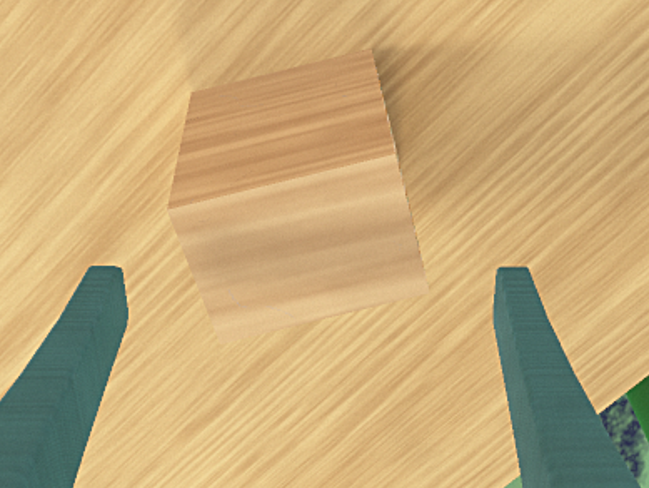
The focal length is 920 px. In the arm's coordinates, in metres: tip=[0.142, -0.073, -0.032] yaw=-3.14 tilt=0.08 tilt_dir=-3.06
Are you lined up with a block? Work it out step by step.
Block: at (294, 199)
Spot straight below the gripper: (309, 254)
Error right in the image ~ -0.003 m
Error up in the image ~ 0.013 m
Image right, in the arm's axes = (cos(yaw), sin(yaw)) = (cos(-3.14), sin(-3.14)) = (-1.000, -0.002)
Image up, in the arm's axes = (-sin(yaw), cos(yaw)) = (0.002, -1.000)
Move = error right * image right + error up * image up = -0.003 * (-1.000, -0.002) + 0.013 * (0.002, -1.000) = (0.003, -0.013) m
Target = tip + move = (0.142, -0.073) + (0.003, -0.013) = (0.145, -0.086) m
Distance to move = sqrt(0.003**2 + (-0.013)**2) = 0.013 m
Lined up (within 0.02 m)? 0.013 < 0.02, so yes
